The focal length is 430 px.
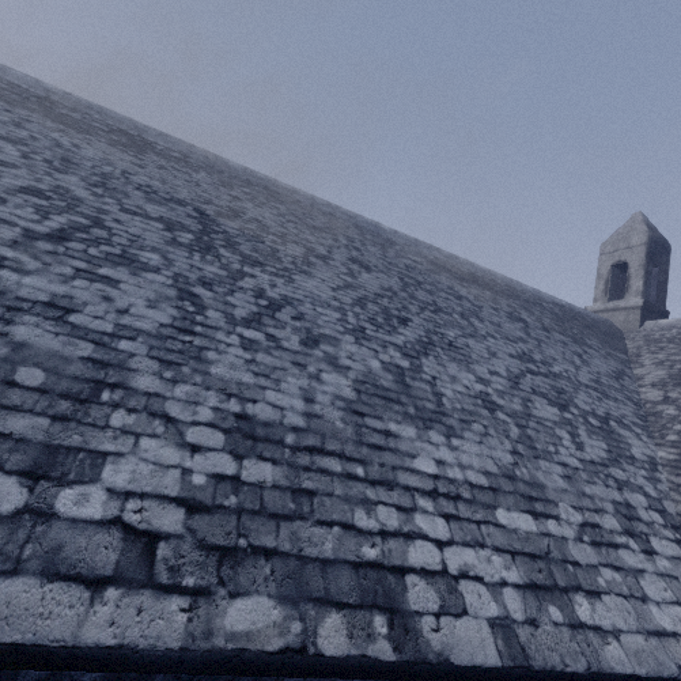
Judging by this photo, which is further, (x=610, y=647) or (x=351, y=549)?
(x=610, y=647)

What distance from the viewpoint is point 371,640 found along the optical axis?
326 cm

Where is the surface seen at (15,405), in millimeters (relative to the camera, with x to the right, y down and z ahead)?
(-2461, 481, 3362)

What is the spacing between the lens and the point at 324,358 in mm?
5528

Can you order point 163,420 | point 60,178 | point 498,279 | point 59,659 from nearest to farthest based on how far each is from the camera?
point 59,659, point 163,420, point 60,178, point 498,279

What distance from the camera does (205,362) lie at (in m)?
4.57

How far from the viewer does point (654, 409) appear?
896 cm

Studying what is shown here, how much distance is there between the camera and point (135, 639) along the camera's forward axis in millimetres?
2667

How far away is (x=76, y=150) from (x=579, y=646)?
933 centimetres

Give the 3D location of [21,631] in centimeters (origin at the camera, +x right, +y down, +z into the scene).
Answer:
(-172, 155, 247)

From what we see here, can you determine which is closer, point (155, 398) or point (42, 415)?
point (42, 415)

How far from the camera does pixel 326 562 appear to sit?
3572mm

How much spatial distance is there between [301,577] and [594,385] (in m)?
7.82

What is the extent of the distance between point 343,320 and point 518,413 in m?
3.02

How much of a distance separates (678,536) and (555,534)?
8.32 feet

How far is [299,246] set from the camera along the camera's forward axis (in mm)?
7895

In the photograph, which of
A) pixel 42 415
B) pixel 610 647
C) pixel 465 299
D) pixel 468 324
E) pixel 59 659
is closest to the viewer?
pixel 59 659

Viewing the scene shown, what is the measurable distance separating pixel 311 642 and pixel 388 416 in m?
2.55

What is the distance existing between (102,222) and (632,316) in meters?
14.3

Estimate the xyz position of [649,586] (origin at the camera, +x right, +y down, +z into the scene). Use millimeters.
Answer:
(3469, 2741, 5074)

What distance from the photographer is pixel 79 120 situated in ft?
26.8

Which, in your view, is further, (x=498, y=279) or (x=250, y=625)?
(x=498, y=279)

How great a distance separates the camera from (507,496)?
5.13 meters
